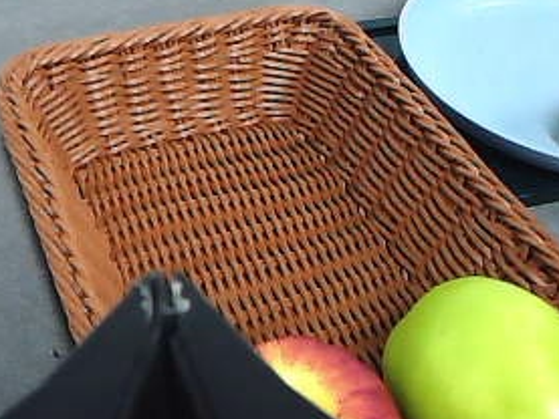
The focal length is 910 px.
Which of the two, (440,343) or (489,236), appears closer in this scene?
(440,343)

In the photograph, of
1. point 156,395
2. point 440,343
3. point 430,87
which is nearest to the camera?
point 156,395

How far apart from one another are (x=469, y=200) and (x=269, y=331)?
4.09 inches

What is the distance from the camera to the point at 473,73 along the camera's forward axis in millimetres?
564

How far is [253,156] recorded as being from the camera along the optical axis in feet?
1.574

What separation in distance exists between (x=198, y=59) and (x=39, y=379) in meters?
0.183

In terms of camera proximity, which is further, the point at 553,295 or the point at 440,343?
the point at 553,295

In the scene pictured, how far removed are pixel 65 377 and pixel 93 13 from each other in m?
0.507

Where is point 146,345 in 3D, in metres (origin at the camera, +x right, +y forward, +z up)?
(-0.015, 0.107, -0.016)

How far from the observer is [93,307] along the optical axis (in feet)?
1.099

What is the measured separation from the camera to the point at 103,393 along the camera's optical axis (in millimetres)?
95

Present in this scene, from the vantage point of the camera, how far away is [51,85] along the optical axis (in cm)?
44.1

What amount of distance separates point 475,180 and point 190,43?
0.158m

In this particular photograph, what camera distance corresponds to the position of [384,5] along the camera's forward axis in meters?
0.620

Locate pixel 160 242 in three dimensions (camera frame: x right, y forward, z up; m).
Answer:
(-0.056, 0.430, -0.016)

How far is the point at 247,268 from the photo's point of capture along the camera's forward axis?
0.425 metres

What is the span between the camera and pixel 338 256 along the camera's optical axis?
1.436 ft

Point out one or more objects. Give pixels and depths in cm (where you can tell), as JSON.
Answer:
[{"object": "red apple", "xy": [321, 383]}, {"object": "green apple", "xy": [497, 379], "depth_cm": 31.7}]
